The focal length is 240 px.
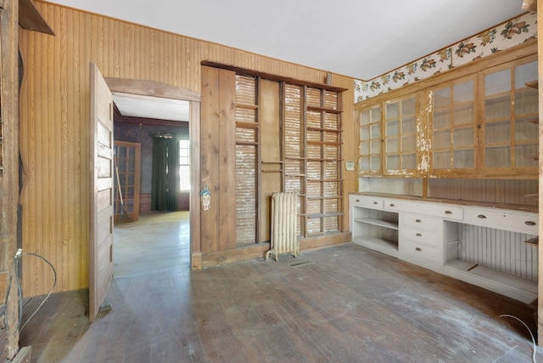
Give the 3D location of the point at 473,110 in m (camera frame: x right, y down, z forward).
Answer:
(2.36, -0.83, 2.84)

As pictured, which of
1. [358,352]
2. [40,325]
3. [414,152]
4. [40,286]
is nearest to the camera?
[358,352]

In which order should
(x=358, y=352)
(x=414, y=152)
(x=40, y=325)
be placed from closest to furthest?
(x=358, y=352), (x=40, y=325), (x=414, y=152)

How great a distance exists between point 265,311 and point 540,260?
209 centimetres

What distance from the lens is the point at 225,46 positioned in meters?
3.21

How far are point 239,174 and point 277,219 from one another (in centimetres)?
82

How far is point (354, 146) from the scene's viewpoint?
14.1ft

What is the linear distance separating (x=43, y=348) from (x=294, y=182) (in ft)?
10.1

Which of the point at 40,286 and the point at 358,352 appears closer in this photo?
the point at 358,352

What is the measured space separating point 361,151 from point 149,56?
3467 millimetres

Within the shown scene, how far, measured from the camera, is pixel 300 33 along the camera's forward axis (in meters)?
2.87

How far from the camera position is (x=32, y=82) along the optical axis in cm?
236

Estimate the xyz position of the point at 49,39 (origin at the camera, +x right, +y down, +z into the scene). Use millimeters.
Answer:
(-2210, -1411, 2408)

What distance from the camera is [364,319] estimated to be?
201cm

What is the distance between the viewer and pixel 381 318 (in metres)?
2.02

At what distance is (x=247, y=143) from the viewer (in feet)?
11.0

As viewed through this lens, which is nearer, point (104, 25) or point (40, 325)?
point (40, 325)

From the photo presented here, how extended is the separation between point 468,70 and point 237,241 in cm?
357

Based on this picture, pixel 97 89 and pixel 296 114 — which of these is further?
pixel 296 114

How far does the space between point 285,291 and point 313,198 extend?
1.68 metres

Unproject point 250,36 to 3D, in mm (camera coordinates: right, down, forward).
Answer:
(-253, -1765, 2941)

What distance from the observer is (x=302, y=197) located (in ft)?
12.5

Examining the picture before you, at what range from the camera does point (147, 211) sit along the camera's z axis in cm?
746
